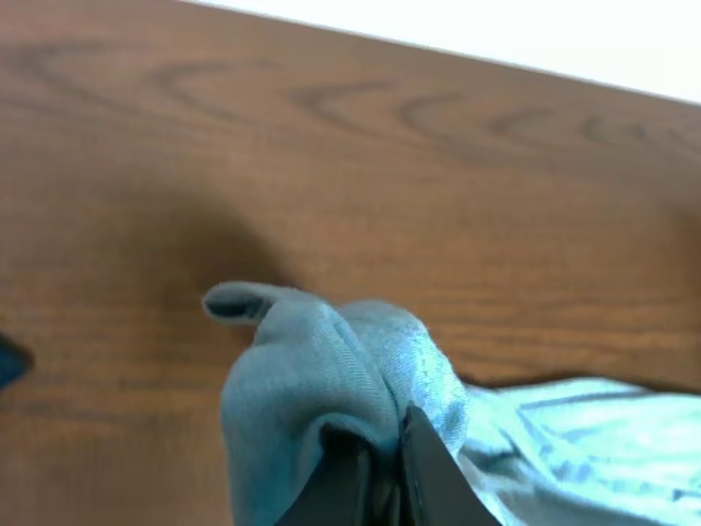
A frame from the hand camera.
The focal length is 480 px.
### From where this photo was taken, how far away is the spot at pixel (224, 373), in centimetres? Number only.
27.9

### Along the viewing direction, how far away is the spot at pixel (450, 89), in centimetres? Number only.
47.5

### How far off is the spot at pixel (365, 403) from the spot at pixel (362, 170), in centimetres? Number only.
31.4

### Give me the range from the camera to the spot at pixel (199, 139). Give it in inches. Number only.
13.8

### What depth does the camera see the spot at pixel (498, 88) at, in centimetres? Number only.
50.5

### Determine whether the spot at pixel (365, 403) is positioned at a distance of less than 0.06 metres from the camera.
No

